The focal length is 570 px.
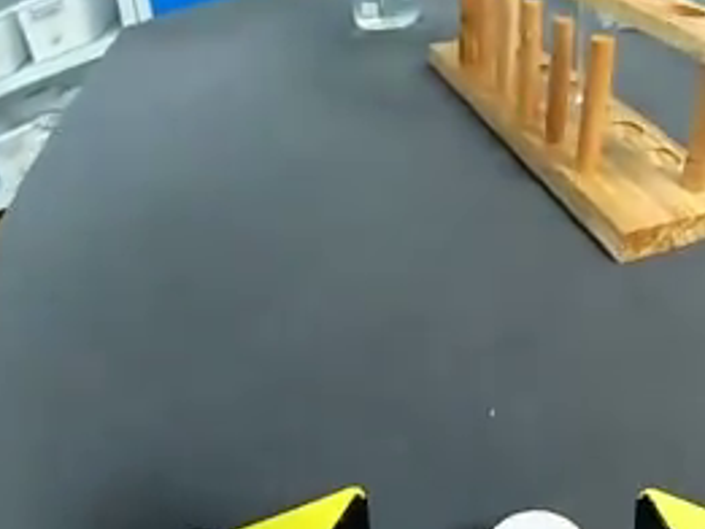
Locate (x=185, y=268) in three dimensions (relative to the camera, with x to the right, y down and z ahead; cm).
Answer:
(-7.3, 0.1, 23.8)

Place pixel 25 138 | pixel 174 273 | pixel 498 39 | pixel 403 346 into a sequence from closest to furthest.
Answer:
pixel 403 346, pixel 174 273, pixel 498 39, pixel 25 138

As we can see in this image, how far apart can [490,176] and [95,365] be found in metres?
0.19

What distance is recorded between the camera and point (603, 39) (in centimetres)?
18.8

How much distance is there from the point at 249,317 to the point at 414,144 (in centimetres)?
13.6

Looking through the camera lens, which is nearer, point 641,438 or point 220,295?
point 641,438

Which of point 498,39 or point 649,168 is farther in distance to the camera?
point 498,39

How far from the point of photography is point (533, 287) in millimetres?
195

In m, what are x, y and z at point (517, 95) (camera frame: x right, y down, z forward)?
(0.079, -0.085, 0.267)

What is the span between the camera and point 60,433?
0.18 meters

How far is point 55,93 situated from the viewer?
1992mm

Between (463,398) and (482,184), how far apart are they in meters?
0.12

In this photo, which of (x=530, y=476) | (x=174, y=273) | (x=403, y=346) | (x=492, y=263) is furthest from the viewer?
(x=174, y=273)

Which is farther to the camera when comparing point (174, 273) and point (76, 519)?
point (174, 273)

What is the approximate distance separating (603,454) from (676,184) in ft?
0.43

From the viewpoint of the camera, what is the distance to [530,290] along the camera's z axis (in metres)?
0.19

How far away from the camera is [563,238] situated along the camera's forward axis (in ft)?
0.70

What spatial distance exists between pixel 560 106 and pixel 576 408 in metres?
0.14

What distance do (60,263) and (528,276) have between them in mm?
222

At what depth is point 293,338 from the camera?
0.641 ft

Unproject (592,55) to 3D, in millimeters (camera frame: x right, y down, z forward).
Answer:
(87, -82, 193)

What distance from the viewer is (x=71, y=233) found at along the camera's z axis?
282mm

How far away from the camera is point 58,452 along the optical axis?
17.3 cm
